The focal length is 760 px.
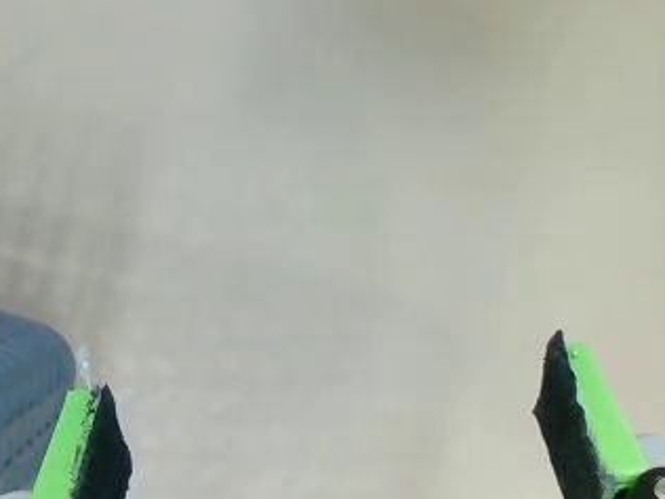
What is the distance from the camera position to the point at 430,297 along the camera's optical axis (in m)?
0.319

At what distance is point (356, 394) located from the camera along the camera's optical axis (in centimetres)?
32.1

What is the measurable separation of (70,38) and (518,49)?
0.193 m

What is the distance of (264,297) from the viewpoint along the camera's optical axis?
1.042 feet

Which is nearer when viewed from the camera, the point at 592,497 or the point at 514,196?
the point at 592,497

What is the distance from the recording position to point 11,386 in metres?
0.240

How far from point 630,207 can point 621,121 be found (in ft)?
0.122

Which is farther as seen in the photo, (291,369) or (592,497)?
(291,369)

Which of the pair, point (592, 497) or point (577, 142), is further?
point (577, 142)

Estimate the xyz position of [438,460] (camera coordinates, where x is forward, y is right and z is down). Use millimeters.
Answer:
(324, 48, 91)

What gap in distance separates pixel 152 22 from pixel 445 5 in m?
0.125

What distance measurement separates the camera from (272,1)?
30.9 centimetres

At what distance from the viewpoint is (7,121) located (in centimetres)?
31.0

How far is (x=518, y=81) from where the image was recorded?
1.028 feet

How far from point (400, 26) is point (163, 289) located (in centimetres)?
15.0

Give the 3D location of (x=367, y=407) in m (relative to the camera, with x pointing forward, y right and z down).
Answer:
(0.322, 0.016, 0.067)

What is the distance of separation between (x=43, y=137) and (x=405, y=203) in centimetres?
15.7

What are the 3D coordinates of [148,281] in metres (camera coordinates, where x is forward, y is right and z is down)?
(0.316, -0.077, 0.014)

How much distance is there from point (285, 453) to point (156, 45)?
184 millimetres

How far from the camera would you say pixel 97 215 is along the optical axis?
1.029 feet

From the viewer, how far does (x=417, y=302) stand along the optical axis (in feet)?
1.047
